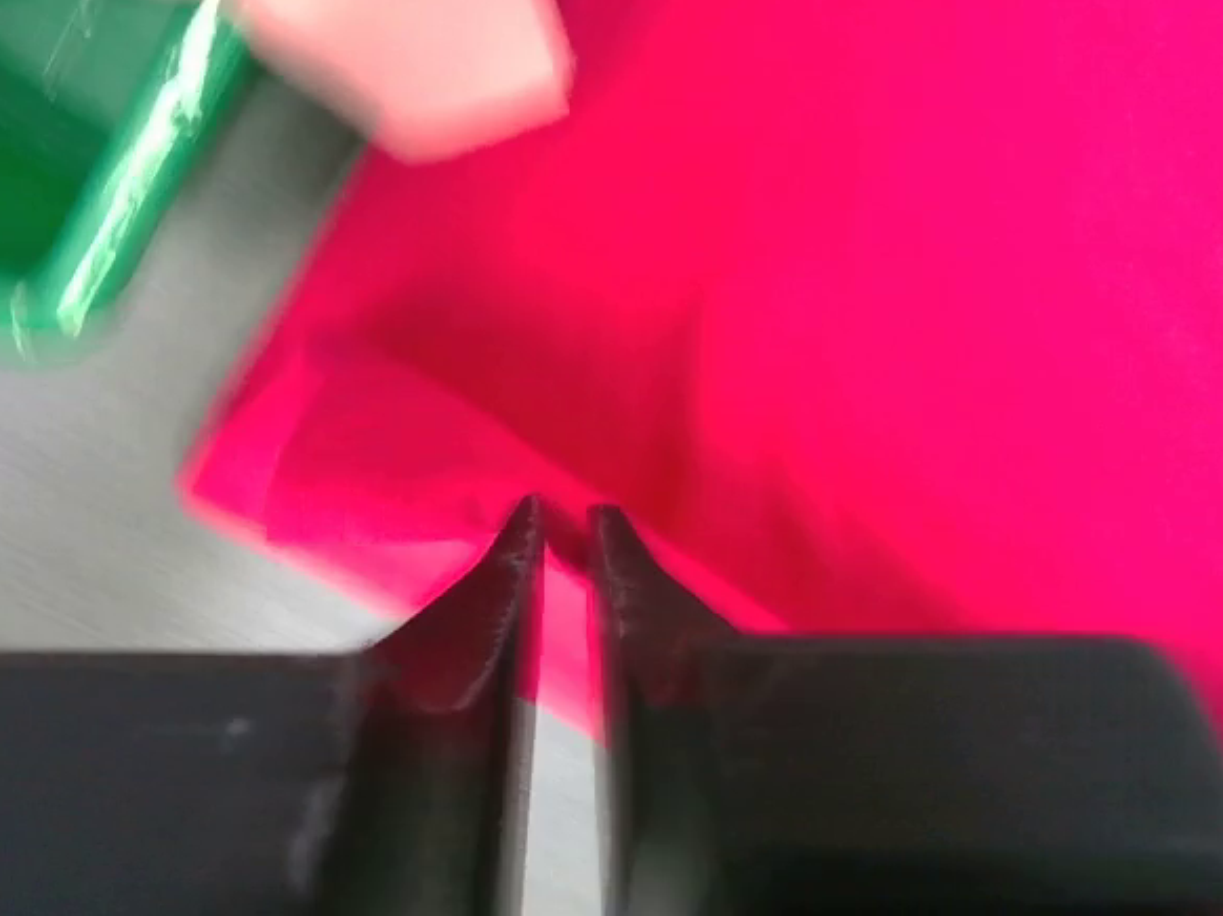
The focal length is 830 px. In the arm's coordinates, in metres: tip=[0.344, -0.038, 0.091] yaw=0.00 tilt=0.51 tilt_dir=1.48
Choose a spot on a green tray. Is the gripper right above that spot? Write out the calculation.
Green tray: at (85, 91)
Going straight down, the gripper lands at: (556, 385)
Error right in the image ~ -0.108 m
Error up in the image ~ 0.072 m
Image right, in the arm's axes = (cos(yaw), sin(yaw)) = (cos(0.00), sin(0.00)) = (1.000, 0.000)
Image up, in the arm's axes = (-sin(yaw), cos(yaw)) = (0.000, 1.000)
Move = error right * image right + error up * image up = -0.108 * (1.000, 0.000) + 0.072 * (0.000, 1.000) = (-0.108, 0.072) m
Target = tip + move = (0.344, -0.038) + (-0.108, 0.072) = (0.236, 0.034) m
Distance to move = sqrt((-0.108)**2 + 0.072**2) = 0.130 m
Lined up (within 0.02 m)? 0.130 >= 0.02, so no
